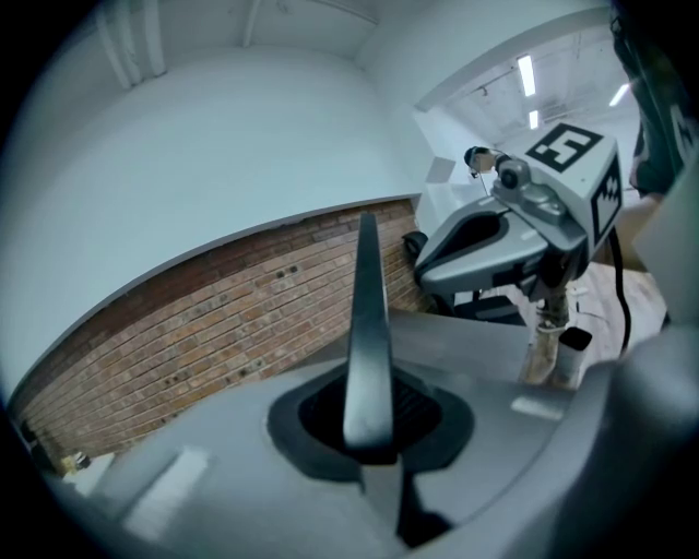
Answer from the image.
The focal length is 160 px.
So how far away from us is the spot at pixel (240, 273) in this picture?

Close to 66.6 cm.

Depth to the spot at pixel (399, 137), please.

It's about 100.6 cm away.

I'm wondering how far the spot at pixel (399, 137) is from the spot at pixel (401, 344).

Around 139.9 cm.

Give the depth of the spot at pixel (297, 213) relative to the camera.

67.7 cm, roughly.

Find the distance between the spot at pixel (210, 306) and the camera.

The spot at pixel (210, 306) sits about 59.1 cm away.

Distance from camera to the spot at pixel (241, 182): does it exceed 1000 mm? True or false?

false

